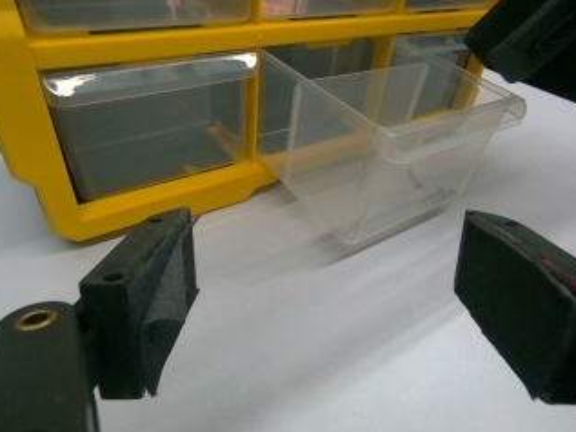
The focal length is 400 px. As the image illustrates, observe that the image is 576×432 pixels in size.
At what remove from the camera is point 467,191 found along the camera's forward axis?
1.113ft

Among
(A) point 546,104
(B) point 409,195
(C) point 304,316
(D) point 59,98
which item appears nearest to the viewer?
(D) point 59,98

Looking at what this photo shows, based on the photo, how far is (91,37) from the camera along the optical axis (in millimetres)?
189

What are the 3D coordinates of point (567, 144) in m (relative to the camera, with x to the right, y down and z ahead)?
(0.309, -0.079, 0.432)

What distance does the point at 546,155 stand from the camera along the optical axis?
0.406 metres

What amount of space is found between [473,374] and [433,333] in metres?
0.028

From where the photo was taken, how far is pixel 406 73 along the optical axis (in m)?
0.275

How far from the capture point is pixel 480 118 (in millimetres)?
216

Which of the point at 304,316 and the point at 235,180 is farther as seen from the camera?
the point at 235,180

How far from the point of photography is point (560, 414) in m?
0.189

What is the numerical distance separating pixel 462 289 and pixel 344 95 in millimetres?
182

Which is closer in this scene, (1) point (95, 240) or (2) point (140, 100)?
(2) point (140, 100)

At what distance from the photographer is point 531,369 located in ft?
0.250

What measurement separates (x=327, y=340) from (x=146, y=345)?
0.493 feet

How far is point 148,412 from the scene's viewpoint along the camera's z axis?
17.1 cm

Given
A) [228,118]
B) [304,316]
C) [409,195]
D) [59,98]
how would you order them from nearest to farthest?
[59,98] < [304,316] < [409,195] < [228,118]

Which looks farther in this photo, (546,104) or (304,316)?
(546,104)

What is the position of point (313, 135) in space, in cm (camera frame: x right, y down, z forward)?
(1.5, -4.7, 22.9)

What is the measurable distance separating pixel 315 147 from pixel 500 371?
0.157 metres

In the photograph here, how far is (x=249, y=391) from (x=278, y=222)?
0.126 m

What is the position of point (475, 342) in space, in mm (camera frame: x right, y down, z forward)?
(104, 70, 217)

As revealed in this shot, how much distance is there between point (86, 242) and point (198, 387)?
12.6cm

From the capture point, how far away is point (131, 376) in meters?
0.071
